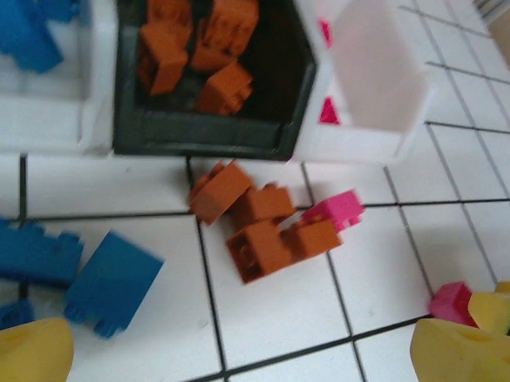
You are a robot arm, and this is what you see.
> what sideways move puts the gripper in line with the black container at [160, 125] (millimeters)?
The horizontal offset in the image from the tool tip to the black container at [160, 125] is 44 mm to the left.
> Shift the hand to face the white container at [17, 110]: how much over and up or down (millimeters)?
Centering the claw on the white container at [17, 110] means moving it 106 mm to the left and 43 mm up.
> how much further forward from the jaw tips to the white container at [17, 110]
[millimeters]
The forward offset of the white container at [17, 110] from the gripper's fingertips along the gripper's pointing direction is 98 mm.
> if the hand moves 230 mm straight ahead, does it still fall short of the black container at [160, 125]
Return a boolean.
False
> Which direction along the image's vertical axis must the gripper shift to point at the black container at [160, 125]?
Aiming the end effector at the black container at [160, 125] requires, in the camera image, a move up.
